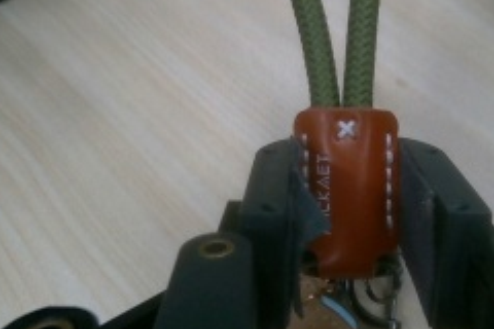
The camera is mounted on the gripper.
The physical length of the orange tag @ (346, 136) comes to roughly 3.3cm.
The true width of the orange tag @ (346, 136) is 1.7cm.
